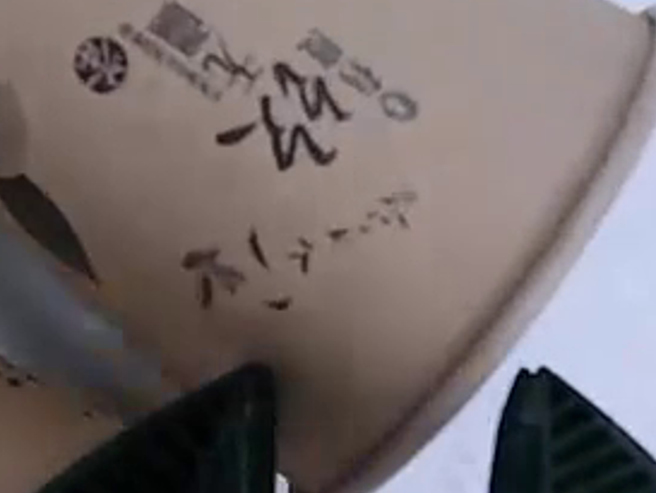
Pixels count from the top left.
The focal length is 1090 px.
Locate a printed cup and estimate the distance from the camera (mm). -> <195, 104>, 116 millimetres
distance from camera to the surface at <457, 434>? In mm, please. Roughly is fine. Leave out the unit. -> 178
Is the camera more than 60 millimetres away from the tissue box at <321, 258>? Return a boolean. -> not in frame
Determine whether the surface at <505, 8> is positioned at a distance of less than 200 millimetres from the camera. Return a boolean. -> true
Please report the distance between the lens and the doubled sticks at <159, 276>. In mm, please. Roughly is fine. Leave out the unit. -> doubled sticks not found
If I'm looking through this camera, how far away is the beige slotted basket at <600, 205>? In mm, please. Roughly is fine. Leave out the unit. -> no beige slotted basket in view
